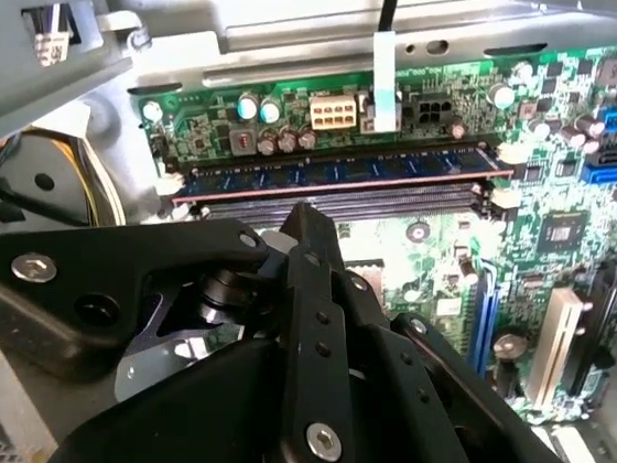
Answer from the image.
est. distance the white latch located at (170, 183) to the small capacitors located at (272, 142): 4.9 centimeters
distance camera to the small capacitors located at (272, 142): 18.5 centimeters
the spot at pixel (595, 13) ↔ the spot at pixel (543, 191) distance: 11.1 centimeters
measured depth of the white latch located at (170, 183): 19.0 centimeters
